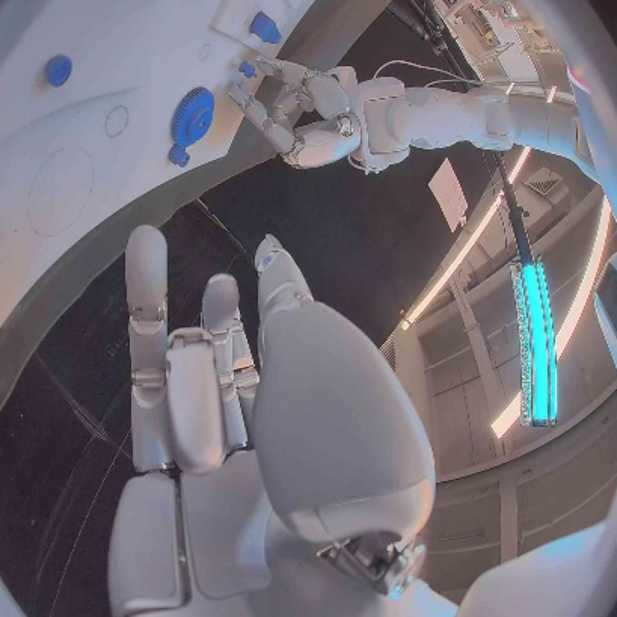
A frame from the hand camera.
How much distance separates the camera from the surface at (x=128, y=180)? Give it in m. -> About 0.142 m.
I want to know how far the surface at (x=201, y=165) is from the camera. Give it in m. -> About 0.271 m.
The surface at (x=279, y=228) or the surface at (x=438, y=370): which one is nearer the camera? -> The surface at (x=279, y=228).
More than 0.9 m between the camera and the surface at (x=110, y=305)? True or false? -> False.
Is the surface at (x=433, y=412) less than 1 m out from the lens? True or false? -> False.
